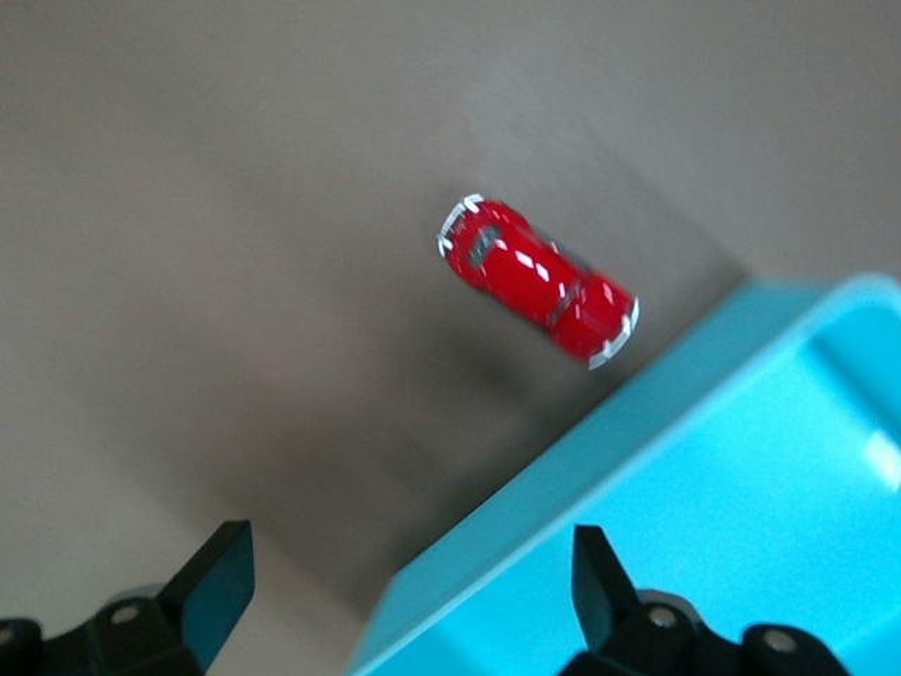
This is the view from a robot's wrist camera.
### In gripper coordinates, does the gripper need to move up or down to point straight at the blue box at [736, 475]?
down

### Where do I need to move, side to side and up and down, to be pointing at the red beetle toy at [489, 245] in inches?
1.2 to the right, 3.7 up

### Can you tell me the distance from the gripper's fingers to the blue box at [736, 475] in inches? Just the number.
9.7

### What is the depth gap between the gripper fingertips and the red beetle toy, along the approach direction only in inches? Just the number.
5.6

